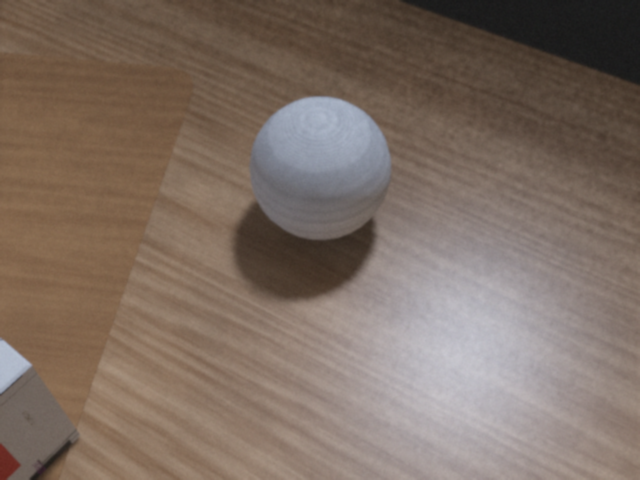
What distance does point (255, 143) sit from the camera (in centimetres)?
31.0

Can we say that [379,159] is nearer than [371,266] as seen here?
Yes

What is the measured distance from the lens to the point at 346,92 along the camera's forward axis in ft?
1.259

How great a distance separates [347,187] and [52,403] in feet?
0.415

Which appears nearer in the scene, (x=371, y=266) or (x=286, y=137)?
(x=286, y=137)

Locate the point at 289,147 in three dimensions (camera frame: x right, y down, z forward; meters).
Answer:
(-0.011, -0.034, 0.293)

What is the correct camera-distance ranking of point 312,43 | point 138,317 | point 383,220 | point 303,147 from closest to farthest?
point 303,147
point 138,317
point 383,220
point 312,43

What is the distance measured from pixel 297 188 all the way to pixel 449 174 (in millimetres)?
89

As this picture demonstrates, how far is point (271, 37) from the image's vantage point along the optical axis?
409mm

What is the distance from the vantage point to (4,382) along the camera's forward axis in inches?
9.24

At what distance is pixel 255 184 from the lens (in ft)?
1.008

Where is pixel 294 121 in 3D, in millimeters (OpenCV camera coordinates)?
(-10, -44, 297)

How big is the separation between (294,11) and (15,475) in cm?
26.9

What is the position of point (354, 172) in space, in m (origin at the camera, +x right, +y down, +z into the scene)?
(0.013, -0.025, 0.293)

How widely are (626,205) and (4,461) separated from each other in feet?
0.859

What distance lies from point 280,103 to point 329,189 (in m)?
0.103

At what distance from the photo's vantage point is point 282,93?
384 mm

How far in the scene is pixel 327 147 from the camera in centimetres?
29.0

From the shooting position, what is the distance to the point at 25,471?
0.266m

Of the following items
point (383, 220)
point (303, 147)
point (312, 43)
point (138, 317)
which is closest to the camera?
point (303, 147)

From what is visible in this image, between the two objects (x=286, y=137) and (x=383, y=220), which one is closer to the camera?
(x=286, y=137)

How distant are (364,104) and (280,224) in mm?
97

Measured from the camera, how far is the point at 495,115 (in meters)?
0.372
